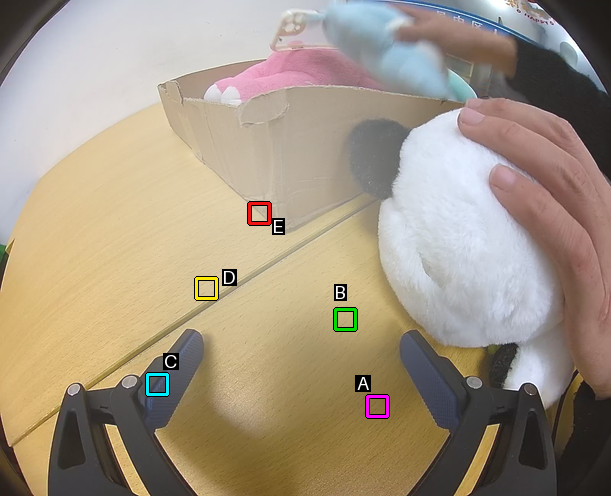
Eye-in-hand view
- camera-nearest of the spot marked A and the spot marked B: spot marked A
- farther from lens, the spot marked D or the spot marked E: spot marked E
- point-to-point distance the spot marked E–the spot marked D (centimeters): 6.7
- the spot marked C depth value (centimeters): 6.3
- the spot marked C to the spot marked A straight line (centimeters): 9.3
